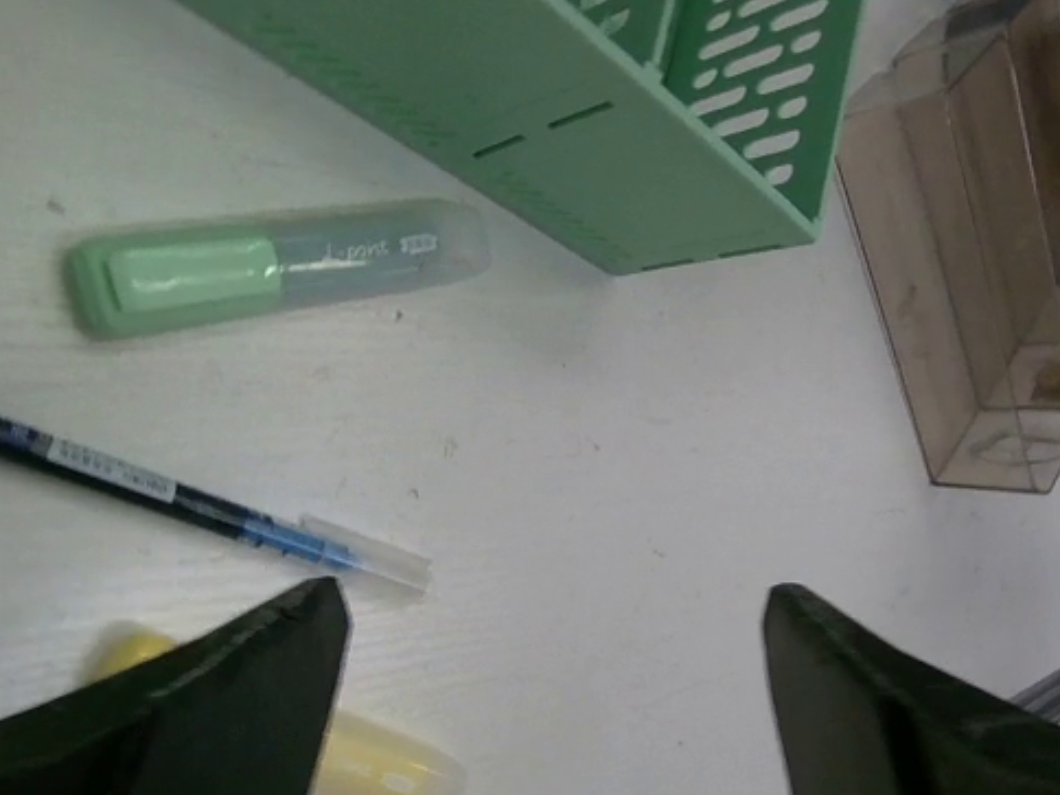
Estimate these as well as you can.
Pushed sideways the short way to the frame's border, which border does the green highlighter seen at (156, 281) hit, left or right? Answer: left
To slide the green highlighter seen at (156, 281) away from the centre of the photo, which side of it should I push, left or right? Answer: right
